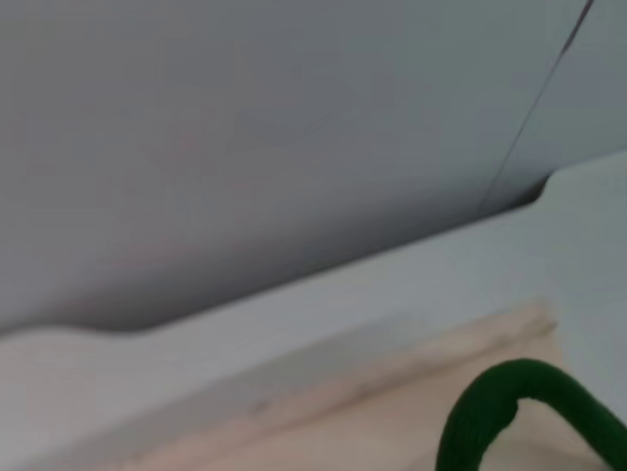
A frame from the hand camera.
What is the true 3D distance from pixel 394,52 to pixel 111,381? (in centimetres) 22.2 centimetres.
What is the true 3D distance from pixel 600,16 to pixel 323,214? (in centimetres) 20.6 centimetres.
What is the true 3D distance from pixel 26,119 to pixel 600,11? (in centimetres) 33.2 centimetres.
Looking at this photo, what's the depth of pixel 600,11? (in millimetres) 402 millimetres.
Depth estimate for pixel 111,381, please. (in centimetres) 33.9 centimetres.
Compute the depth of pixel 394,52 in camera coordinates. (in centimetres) 33.4 centimetres.
